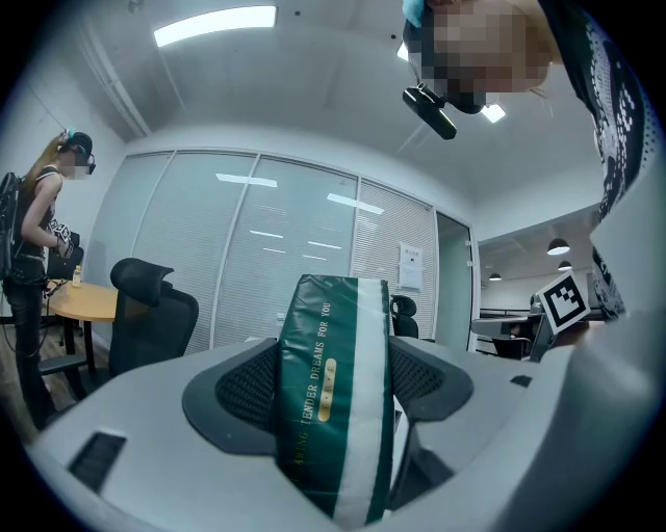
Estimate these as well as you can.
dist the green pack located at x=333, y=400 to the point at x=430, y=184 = 265 cm
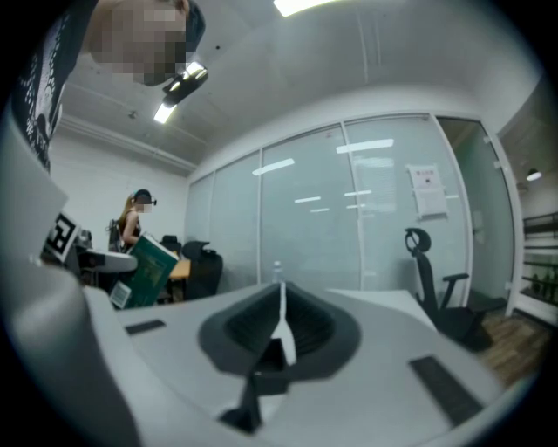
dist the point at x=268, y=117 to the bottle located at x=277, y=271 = 226 cm
